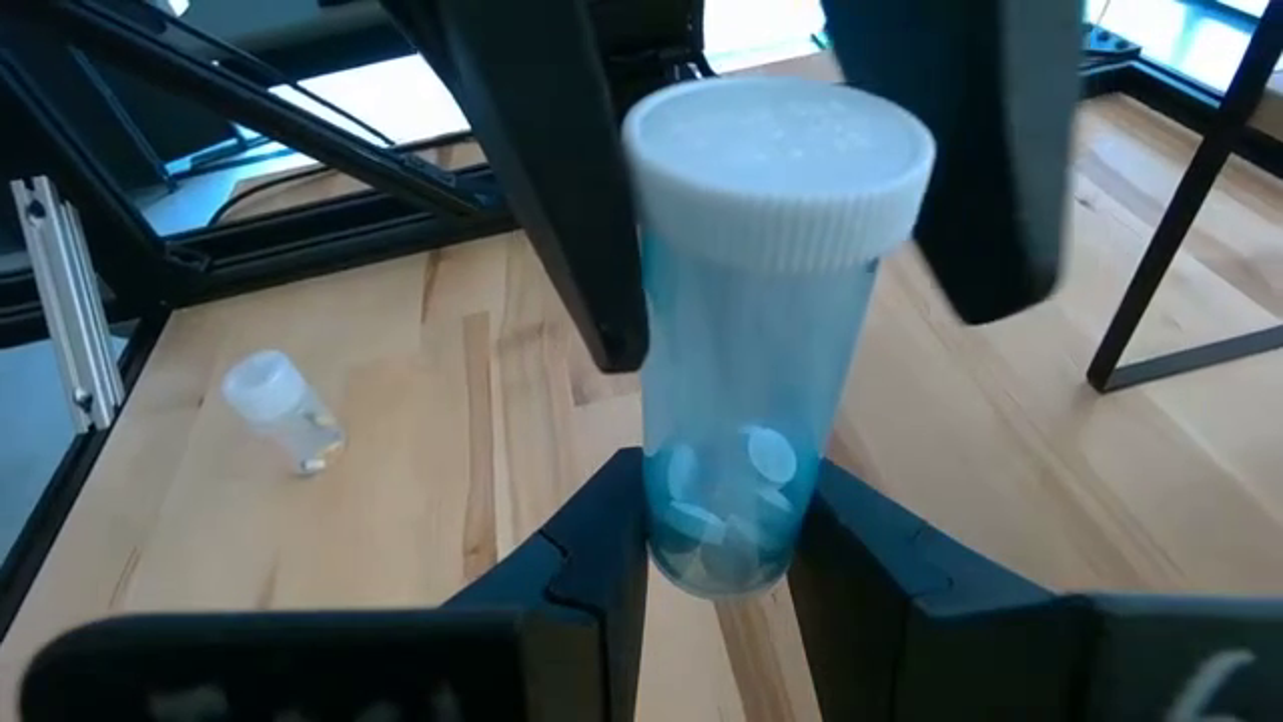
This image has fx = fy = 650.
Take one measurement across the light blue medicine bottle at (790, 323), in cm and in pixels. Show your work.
True size: about 5.4 cm
Opposite edges: (774, 78), (803, 521)
Apparent size = sqrt((803 - 774)^2 + (521 - 78)^2) = 444 px
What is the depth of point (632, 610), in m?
0.081
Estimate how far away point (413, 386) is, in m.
0.372
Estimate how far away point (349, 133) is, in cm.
41.8
